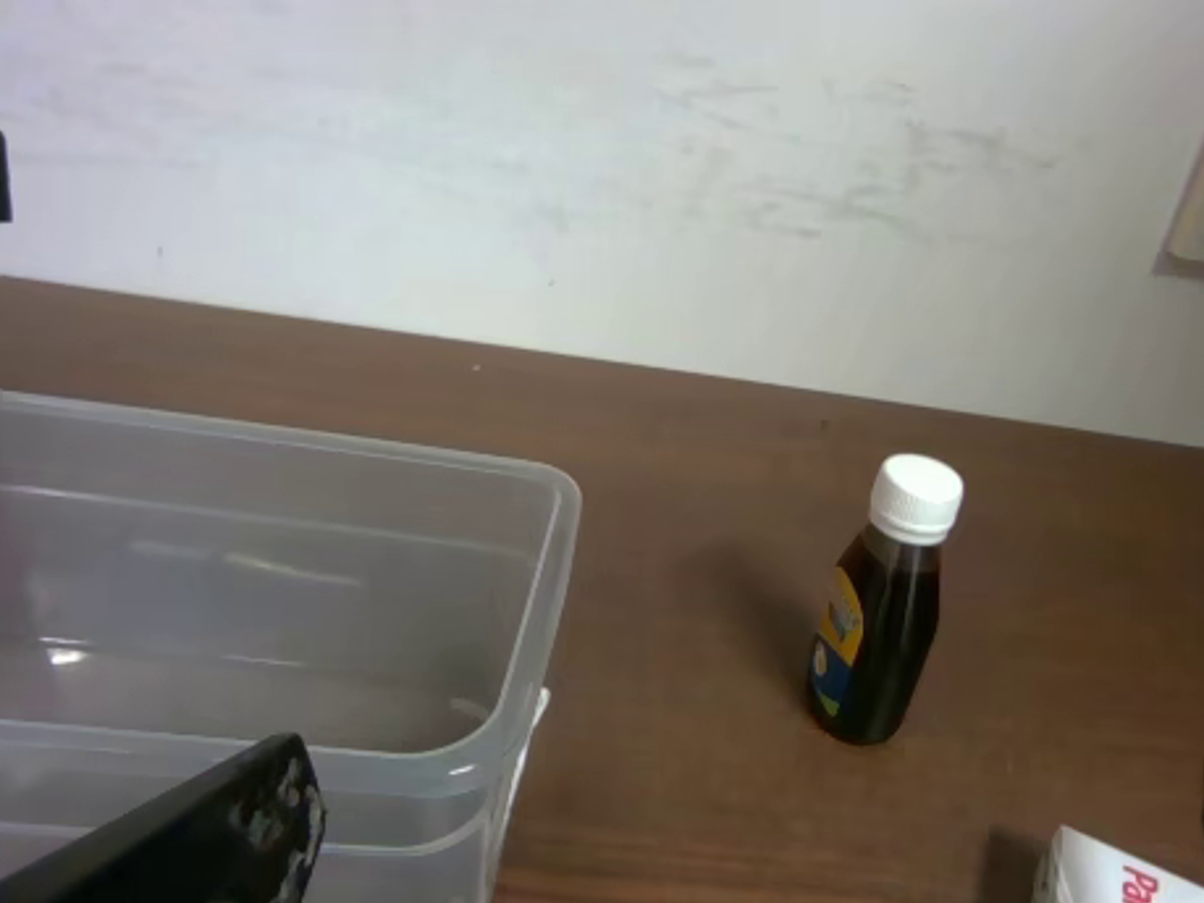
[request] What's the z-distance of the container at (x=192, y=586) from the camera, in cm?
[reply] 29.6 cm
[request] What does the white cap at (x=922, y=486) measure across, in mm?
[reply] 29 mm
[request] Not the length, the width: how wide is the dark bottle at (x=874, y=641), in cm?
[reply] 3.9 cm
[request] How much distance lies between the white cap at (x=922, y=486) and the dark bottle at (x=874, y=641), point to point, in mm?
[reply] 62 mm
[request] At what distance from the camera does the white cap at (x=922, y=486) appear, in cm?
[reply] 29.4 cm
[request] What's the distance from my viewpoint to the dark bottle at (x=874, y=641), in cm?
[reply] 31.3 cm
